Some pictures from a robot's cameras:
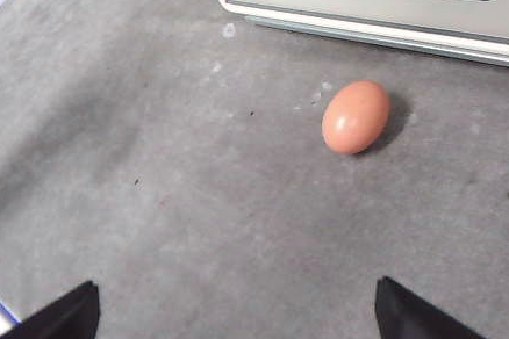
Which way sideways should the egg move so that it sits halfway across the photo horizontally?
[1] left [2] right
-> 1
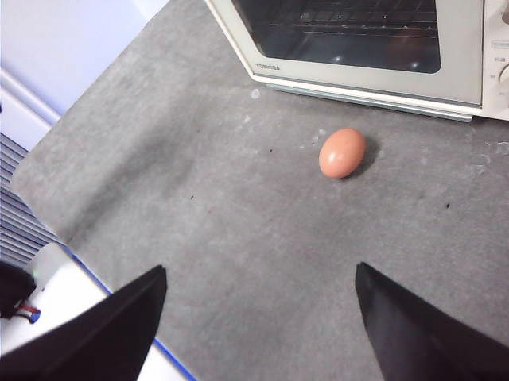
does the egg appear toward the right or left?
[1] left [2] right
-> 2
